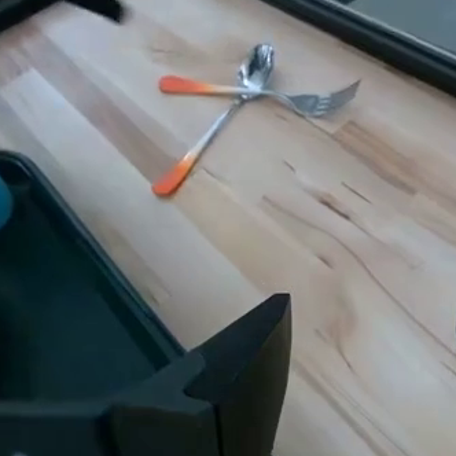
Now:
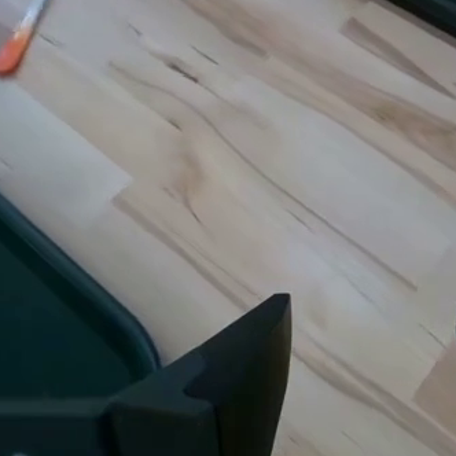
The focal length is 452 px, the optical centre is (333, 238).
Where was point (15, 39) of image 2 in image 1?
[178, 166]
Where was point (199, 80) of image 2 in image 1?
[351, 218]
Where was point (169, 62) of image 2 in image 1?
[321, 198]
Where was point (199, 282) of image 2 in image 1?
[354, 442]
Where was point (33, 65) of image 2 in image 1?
[193, 192]
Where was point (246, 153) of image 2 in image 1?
[400, 297]
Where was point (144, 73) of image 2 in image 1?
[297, 208]
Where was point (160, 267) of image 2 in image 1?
[311, 420]
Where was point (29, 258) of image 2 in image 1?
hidden
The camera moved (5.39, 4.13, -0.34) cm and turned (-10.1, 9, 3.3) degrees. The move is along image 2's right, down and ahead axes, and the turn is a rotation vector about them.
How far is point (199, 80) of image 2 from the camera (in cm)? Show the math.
Same point in image 1: (351, 218)
Lens distortion: small
With the camera's turn undone = (351, 218) rotated by (10.1, -9, -3.3) degrees = (276, 137)
Disparity in x = 276 - 199 = 77 px
Pixels from centre = 276 - 333 = -57 px
Depth = (focal length * move right - pixels from centre * move ahead) / disparity = (452 * 5.39 - (-57) * (-0.34)) / 77 = (2436.28 - 19.38) / 77 = 2416.9 / 77 = 31.4 cm
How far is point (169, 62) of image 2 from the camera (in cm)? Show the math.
Same point in image 1: (321, 198)
Lens distortion: small
With the camera's turn undone = (321, 198) rotated by (10.1, -9, -3.3) degrees = (243, 117)
Disparity in x = 243 - 169 = 74 px
Pixels from centre = 243 - 333 = -90 px
Depth = (focal length * move right - pixels from centre * move ahead) / disparity = (452 * 5.39 - (-90) * (-0.34)) / 74 = (2436.28 - 30.6) / 74 = 2405.68 / 74 = 32.5 cm
